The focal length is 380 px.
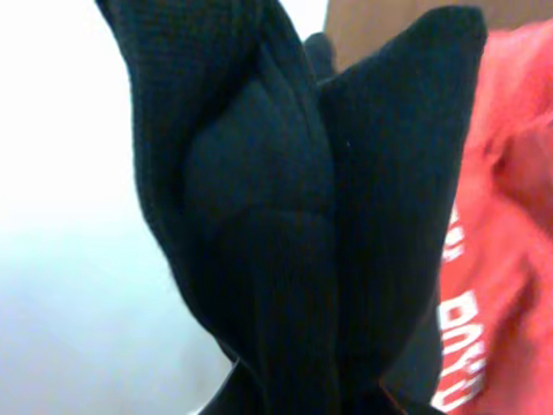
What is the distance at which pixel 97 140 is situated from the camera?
0.300m

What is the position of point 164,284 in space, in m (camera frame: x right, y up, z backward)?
(-0.113, -0.077, -0.388)

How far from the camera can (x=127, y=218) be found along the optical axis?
337 mm

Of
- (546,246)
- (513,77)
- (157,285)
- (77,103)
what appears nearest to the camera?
(546,246)

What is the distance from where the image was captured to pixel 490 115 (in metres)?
0.217

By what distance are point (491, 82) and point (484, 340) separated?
6.12 inches

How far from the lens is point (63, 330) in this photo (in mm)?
334

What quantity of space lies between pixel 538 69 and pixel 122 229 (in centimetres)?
33.1

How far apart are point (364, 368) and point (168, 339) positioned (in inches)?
15.13

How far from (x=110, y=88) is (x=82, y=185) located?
0.078m

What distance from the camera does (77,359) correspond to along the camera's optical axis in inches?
13.78

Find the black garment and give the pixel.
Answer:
(281,208)

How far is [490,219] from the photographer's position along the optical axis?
0.212 metres

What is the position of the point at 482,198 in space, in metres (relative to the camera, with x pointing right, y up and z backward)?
(0.126, 0.005, -0.219)

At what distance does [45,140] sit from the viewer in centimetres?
27.7

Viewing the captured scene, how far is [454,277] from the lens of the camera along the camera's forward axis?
218 mm

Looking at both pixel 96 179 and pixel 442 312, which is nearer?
pixel 442 312

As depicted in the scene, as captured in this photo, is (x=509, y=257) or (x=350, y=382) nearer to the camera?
(x=350, y=382)
